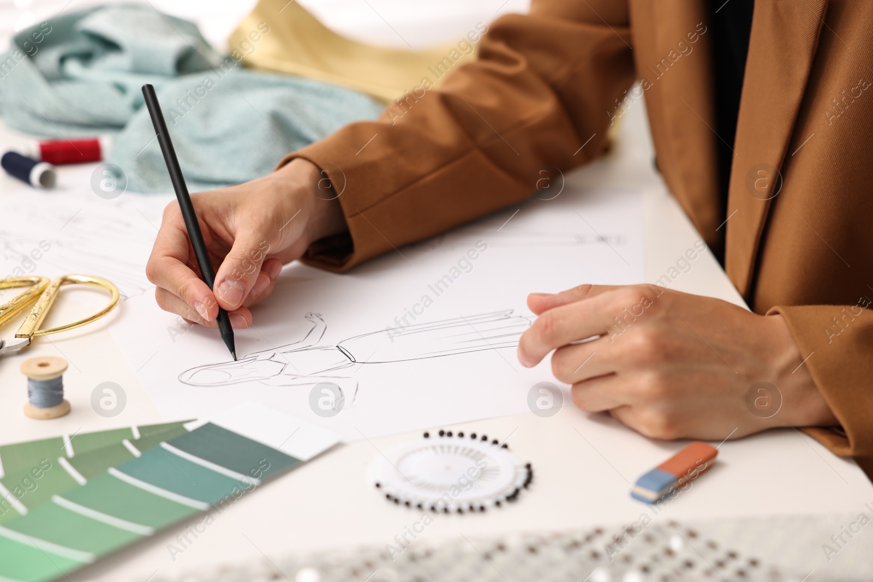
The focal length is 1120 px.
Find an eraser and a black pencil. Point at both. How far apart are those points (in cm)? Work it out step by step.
Eraser: pixel (674, 472), depth ≈ 46.7 cm
Black pencil: pixel (187, 209), depth ≈ 58.5 cm
Gap across the image ≈ 25.8 cm
Depth gap = 58.5 - 46.7 = 11.8 cm
Distance = √(gap across the image² + depth gap²) = √(25.8² + 11.8²) = 28.4 cm
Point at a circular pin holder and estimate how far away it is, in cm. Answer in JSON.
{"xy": [450, 474], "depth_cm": 47.1}
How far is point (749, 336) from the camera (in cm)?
52.0
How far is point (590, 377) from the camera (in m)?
0.512
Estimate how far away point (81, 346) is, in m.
0.570
